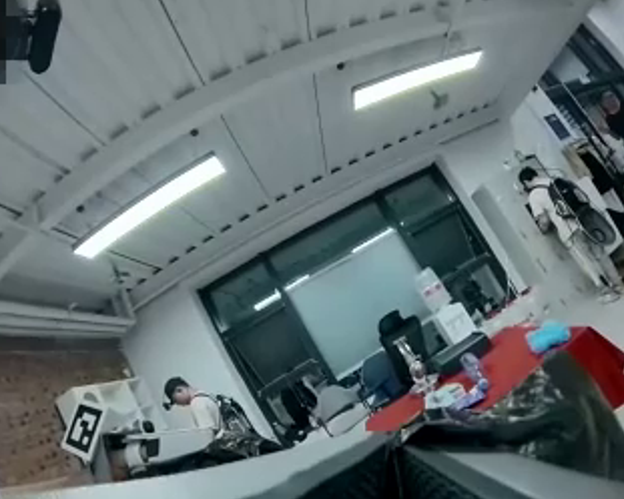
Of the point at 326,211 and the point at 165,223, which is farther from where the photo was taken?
the point at 326,211

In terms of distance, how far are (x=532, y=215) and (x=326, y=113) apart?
2565 millimetres

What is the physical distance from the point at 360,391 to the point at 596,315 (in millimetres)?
2734

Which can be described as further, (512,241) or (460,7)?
(512,241)

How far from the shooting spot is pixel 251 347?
148.43 inches

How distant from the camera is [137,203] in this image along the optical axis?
6.666 ft

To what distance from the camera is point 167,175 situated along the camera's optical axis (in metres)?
2.507

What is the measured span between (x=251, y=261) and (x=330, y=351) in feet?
5.088

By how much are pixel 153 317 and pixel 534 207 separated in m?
4.675

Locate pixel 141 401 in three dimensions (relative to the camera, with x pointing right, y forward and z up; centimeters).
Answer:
(-195.0, 303.8, -159.2)

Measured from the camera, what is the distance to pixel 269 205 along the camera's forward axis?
379.9 centimetres

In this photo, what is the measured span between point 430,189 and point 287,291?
240.6cm

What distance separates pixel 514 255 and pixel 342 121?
254.2 cm

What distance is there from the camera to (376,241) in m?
3.930

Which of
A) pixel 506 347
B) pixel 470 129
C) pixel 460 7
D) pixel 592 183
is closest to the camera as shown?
pixel 506 347

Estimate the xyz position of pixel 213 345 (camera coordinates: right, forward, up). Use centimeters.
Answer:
(-119.3, 353.4, -110.7)

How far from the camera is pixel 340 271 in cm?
388.6

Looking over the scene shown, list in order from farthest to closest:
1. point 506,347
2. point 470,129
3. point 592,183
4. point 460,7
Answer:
point 470,129 → point 592,183 → point 460,7 → point 506,347

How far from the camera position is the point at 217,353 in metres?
3.502

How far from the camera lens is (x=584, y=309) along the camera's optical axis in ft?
8.054

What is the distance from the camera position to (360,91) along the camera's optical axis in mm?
2060

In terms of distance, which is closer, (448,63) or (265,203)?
(448,63)

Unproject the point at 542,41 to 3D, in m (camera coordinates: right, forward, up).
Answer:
(2.491, 2.569, 2.576)
